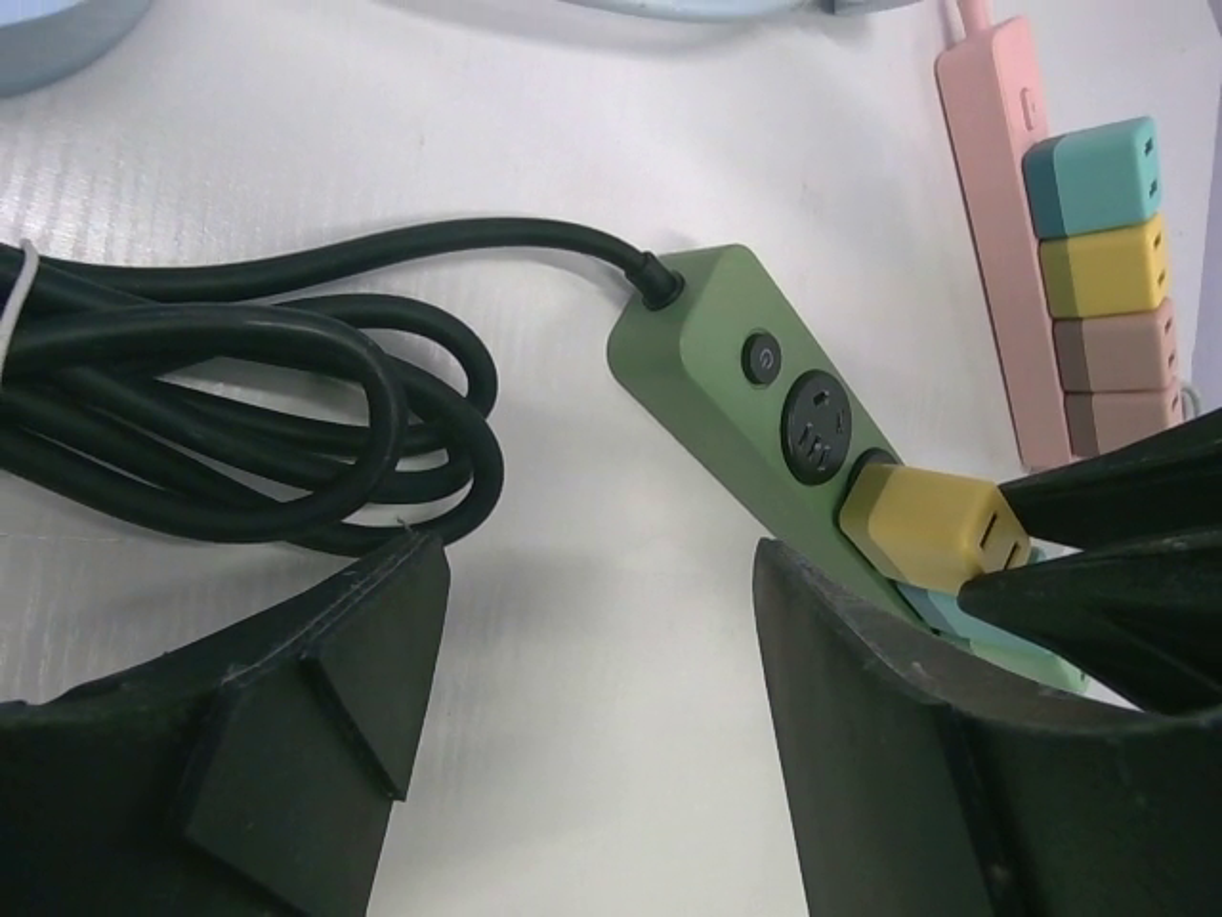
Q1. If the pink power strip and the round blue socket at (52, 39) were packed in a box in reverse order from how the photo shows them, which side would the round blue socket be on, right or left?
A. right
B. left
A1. A.

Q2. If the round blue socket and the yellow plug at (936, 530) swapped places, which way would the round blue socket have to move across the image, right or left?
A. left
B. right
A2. B.

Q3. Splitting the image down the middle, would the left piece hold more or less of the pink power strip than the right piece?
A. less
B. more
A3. A.

